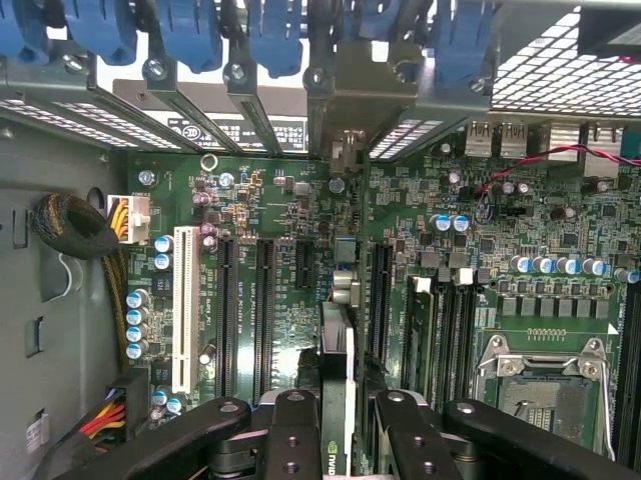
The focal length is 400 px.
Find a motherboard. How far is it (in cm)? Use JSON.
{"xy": [479, 284], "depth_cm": 19.8}
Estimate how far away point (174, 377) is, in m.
0.20
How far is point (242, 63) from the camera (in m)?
0.10
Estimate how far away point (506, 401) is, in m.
0.22
